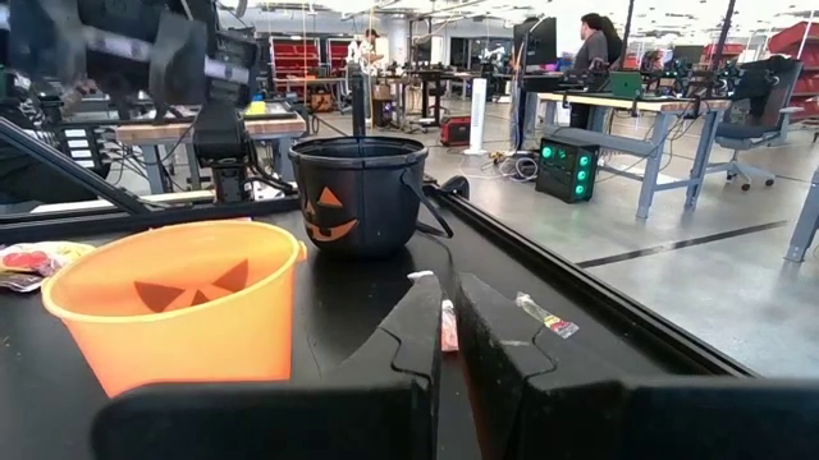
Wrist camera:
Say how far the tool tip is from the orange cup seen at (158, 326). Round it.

17 centimetres.

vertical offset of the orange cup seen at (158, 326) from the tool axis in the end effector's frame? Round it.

Down by 6 centimetres.

